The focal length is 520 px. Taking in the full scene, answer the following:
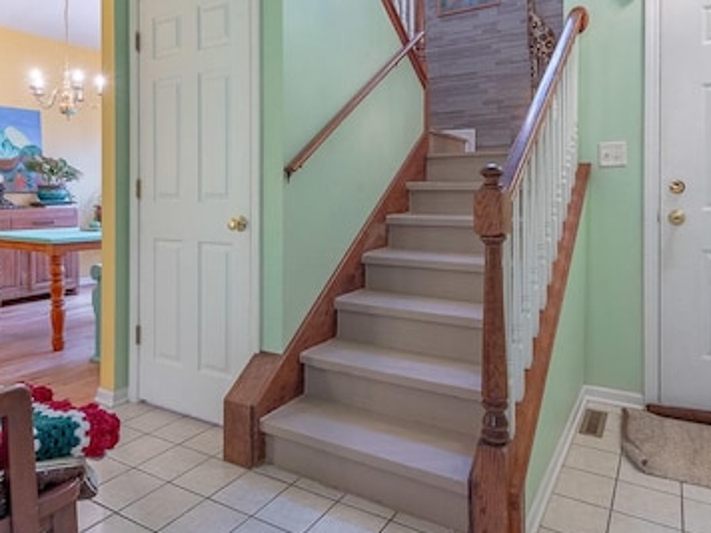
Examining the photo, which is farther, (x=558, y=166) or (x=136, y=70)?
(x=136, y=70)

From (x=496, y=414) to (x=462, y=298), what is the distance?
952 mm

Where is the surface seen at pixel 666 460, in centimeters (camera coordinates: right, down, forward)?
(125, 76, 214)

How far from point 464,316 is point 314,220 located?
2.66ft

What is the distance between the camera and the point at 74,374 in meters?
3.28

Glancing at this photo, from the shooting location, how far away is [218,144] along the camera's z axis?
2.43 metres

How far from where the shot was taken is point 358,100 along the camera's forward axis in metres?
2.58

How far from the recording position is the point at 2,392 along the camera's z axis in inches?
40.0

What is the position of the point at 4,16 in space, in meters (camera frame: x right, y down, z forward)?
(-3.44, -2.48, 5.07)

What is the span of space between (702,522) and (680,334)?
945 mm

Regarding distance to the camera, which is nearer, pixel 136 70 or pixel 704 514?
pixel 704 514

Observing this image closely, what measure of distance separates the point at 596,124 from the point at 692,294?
0.93 metres

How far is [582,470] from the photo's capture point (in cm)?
212

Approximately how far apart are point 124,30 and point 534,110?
2144mm

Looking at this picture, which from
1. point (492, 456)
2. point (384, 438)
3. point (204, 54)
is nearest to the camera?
point (492, 456)

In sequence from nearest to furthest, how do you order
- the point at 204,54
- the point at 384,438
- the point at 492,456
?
the point at 492,456, the point at 384,438, the point at 204,54

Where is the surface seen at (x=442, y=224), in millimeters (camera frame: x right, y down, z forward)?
(459, -231, 2726)

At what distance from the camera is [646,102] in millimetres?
2404

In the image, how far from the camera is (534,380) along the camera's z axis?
1.82m

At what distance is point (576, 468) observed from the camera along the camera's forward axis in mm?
2131

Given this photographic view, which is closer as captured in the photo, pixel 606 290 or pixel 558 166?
pixel 558 166

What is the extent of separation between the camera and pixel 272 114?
7.32 feet

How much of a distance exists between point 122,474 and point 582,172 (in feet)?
8.01
